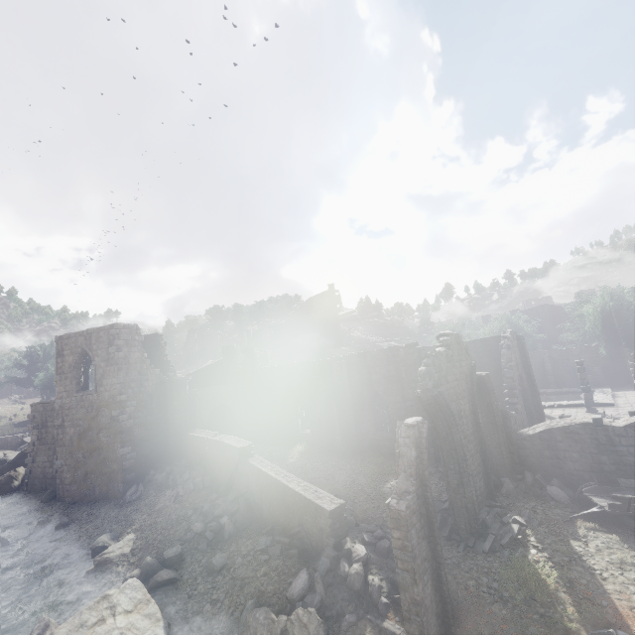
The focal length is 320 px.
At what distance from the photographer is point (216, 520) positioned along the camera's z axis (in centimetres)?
1534

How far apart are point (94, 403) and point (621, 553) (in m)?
27.5

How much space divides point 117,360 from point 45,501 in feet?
36.6

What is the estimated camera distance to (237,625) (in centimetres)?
1052

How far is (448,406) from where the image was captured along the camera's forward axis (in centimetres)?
1183

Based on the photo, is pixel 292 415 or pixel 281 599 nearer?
pixel 281 599

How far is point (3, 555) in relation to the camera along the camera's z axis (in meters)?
17.3

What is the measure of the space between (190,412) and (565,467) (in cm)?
2411

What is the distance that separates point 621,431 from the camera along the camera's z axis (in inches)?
551

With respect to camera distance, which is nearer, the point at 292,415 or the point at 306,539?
the point at 306,539

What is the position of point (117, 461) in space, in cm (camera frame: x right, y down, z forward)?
(-1283, 926, 2038)

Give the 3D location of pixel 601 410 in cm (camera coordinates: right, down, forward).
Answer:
(2202, 719, 2459)

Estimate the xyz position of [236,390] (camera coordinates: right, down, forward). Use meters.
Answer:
(-7.38, 6.66, 28.98)

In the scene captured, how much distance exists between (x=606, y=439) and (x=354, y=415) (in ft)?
44.8

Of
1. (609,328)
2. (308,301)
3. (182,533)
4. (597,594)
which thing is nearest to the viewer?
(597,594)

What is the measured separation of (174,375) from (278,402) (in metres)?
9.08

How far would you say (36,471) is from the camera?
80.1 feet

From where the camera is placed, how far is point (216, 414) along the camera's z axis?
101ft

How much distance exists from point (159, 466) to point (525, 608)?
21.8 metres

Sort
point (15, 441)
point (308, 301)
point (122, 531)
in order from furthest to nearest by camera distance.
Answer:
point (308, 301), point (15, 441), point (122, 531)

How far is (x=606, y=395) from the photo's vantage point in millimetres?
29234

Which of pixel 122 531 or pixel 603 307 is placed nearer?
pixel 122 531

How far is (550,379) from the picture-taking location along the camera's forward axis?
3716 cm
